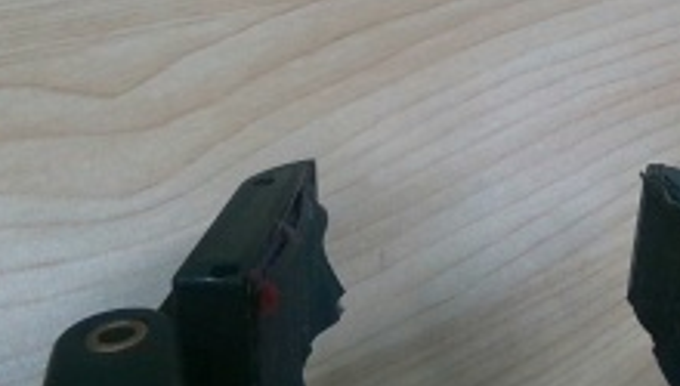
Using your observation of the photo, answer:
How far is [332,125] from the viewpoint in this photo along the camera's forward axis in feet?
0.490

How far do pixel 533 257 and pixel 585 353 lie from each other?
0.022 metres

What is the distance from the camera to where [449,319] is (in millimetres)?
128

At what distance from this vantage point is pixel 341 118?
0.150 metres

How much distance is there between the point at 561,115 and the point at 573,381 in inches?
2.52

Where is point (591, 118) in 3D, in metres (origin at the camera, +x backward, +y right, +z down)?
(-0.156, 0.061, -0.018)

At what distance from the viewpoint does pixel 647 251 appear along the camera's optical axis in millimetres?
92

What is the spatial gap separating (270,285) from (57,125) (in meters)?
0.087

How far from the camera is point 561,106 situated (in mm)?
157

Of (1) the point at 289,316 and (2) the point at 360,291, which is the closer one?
(1) the point at 289,316

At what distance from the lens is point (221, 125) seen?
0.147 m

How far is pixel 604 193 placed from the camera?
0.145m

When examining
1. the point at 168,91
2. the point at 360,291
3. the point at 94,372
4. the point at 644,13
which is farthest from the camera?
the point at 644,13

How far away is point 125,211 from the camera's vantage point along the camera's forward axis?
135 mm

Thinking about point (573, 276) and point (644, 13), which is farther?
point (644, 13)

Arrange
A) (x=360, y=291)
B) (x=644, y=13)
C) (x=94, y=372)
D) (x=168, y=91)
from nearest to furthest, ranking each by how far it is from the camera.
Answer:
(x=94, y=372) → (x=360, y=291) → (x=168, y=91) → (x=644, y=13)

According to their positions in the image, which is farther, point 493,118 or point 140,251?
point 493,118

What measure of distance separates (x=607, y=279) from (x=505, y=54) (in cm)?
6.3

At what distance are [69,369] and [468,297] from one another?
0.269ft

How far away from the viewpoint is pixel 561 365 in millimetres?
124

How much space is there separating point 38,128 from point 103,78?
1.7 cm

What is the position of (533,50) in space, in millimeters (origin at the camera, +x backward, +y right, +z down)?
(-166, 49, -36)

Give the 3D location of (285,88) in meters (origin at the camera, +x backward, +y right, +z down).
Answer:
(-0.154, -0.012, -0.024)
